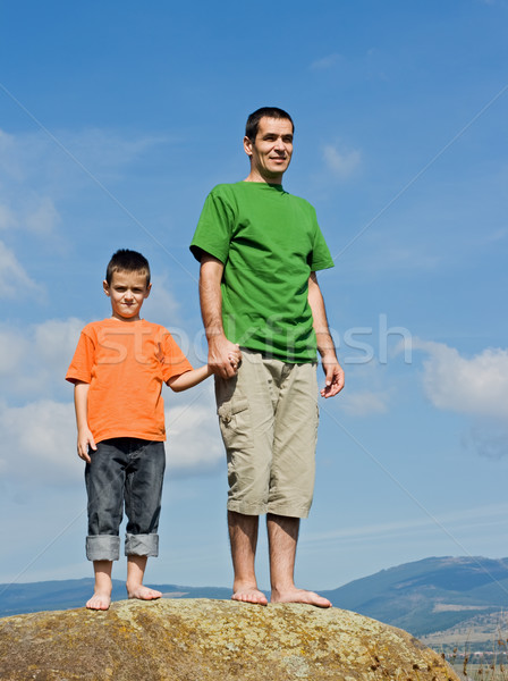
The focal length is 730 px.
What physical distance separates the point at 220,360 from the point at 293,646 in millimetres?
1901

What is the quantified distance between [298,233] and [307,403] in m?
1.27

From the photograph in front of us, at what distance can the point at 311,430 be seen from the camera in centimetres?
531

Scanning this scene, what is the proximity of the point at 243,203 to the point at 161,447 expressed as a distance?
1.84 m

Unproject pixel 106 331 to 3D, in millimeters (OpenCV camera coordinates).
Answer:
(-1052, -60, 5223)

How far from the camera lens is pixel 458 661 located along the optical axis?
6113 millimetres

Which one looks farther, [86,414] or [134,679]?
[86,414]

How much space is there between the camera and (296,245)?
5441 millimetres

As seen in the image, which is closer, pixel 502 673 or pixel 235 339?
pixel 235 339

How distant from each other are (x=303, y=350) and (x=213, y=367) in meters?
0.69

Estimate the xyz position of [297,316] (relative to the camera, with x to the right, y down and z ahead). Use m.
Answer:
(0.31, -0.18, 5.29)

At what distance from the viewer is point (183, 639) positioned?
4.46 metres

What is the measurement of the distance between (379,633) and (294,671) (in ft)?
2.73

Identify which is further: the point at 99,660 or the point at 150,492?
the point at 150,492

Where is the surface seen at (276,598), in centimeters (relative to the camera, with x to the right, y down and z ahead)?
(16, 183, 522)

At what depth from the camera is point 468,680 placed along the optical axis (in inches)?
216

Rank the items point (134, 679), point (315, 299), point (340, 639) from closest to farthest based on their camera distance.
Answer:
point (134, 679)
point (340, 639)
point (315, 299)

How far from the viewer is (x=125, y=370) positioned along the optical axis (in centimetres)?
508

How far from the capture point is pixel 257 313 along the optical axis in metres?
5.16

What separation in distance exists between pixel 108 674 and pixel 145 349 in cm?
211

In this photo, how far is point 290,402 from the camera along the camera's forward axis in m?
5.25

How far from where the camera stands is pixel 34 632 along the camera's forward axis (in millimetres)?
4355

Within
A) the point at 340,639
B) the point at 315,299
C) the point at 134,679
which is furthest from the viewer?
the point at 315,299
